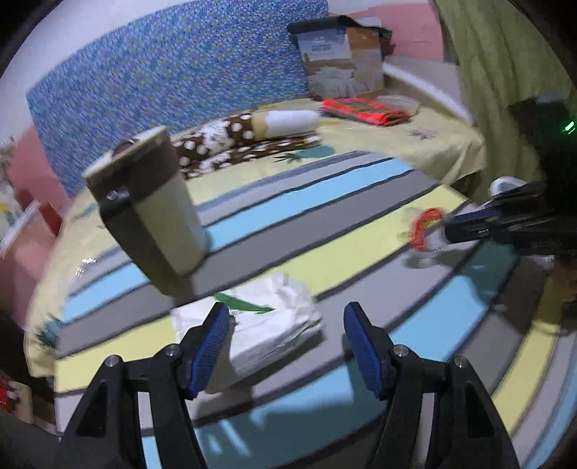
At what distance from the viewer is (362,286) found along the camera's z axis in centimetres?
17.6

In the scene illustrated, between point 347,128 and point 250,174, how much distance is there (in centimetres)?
44.2

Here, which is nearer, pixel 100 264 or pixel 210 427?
pixel 210 427

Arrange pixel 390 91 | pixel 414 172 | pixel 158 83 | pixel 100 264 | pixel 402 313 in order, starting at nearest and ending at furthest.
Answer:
1. pixel 402 313
2. pixel 100 264
3. pixel 414 172
4. pixel 158 83
5. pixel 390 91

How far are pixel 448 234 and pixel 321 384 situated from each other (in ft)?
0.554

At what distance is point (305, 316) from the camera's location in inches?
4.86

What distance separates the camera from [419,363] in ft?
0.208

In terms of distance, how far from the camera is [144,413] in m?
0.110

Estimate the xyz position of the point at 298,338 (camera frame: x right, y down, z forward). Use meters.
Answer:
(0.008, 0.054, 0.125)

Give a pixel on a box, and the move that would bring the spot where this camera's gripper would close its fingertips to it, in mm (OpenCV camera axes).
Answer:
(342, 61), offset (301, -1012, 695)

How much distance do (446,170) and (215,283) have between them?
0.841 meters

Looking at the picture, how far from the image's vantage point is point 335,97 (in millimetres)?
1059

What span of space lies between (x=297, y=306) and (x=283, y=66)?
4.796 feet

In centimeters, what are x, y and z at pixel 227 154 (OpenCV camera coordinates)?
(-16.3, -26.5, 56.8)

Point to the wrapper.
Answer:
(424, 230)

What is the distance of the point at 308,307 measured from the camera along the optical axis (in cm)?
12.9

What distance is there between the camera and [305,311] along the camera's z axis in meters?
0.127

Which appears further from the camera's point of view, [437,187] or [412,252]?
[437,187]

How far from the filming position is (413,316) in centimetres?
14.8
